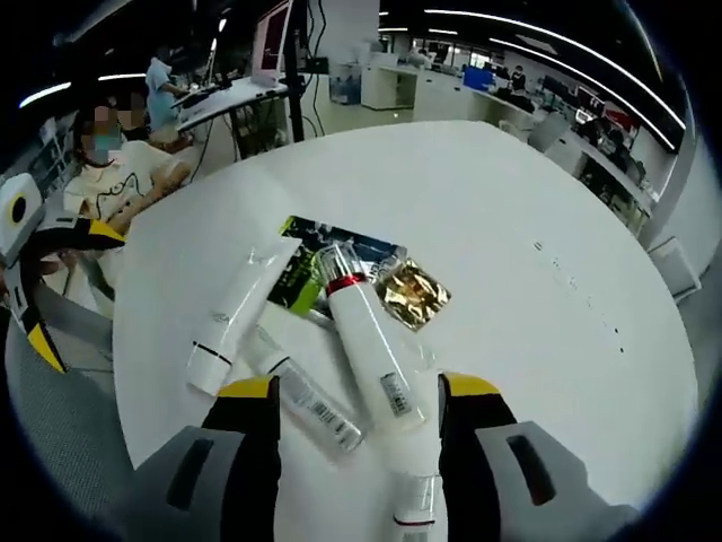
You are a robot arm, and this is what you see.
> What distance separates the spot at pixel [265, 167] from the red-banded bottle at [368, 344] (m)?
~0.395 meters
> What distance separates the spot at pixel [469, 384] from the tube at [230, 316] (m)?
~0.189 meters
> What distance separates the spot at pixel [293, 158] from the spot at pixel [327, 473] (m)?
~0.490 meters
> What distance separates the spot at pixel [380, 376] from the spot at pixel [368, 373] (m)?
~0.009 meters
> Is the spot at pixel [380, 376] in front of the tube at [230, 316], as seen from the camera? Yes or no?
yes
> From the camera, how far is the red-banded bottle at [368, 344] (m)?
~0.165 meters
